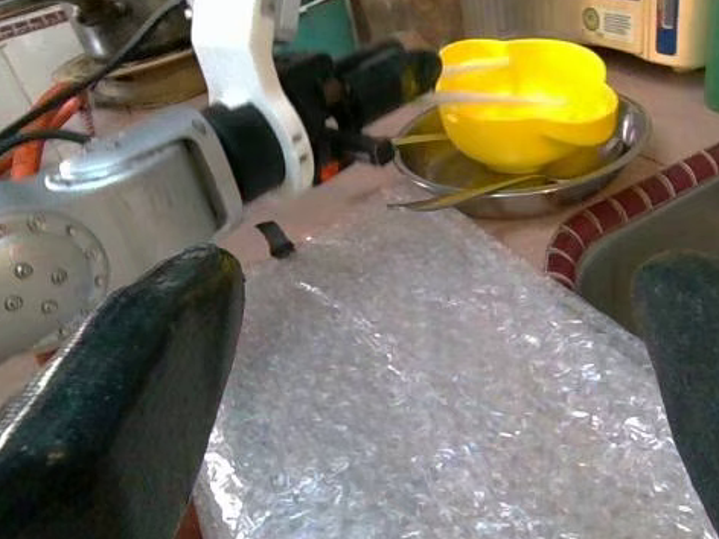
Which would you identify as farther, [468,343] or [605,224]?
[605,224]

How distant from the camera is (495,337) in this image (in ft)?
0.867

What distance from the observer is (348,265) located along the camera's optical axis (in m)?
0.339

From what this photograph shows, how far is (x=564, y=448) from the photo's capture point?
212 millimetres

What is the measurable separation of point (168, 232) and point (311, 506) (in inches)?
4.60

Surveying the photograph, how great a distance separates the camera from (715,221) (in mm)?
387

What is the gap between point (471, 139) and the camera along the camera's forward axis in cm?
36.9

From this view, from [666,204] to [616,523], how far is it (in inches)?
9.47

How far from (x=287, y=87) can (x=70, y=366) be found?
0.224m

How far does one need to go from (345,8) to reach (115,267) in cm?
40.0

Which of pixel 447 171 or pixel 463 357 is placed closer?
pixel 463 357

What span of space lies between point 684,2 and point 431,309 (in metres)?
0.302

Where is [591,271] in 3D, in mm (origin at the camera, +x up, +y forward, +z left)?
(-1, 344, -133)

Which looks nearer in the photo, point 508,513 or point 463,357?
point 508,513

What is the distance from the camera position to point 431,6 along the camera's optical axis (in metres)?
0.513

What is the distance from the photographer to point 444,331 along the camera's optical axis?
27.7cm

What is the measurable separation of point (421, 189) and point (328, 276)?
8.7 cm

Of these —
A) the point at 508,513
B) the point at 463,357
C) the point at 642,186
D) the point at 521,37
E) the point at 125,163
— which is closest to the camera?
the point at 508,513

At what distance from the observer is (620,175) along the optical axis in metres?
0.377

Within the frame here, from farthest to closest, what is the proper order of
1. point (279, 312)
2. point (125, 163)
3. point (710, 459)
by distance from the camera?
point (279, 312)
point (125, 163)
point (710, 459)

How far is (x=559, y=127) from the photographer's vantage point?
1.093 feet

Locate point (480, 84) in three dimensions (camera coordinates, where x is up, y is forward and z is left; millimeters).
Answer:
(128, 415, -84)

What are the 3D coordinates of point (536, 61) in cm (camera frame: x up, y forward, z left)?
(14.1, 40.3, -12.0)
